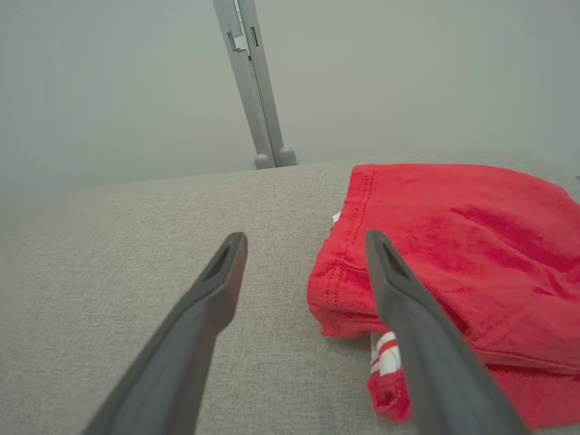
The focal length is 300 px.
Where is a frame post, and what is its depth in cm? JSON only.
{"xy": [255, 90], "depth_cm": 62.2}
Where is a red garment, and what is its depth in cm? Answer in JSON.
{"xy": [483, 241], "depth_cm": 17.1}
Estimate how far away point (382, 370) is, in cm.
14.6
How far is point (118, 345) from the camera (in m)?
0.228
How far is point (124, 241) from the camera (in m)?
0.323
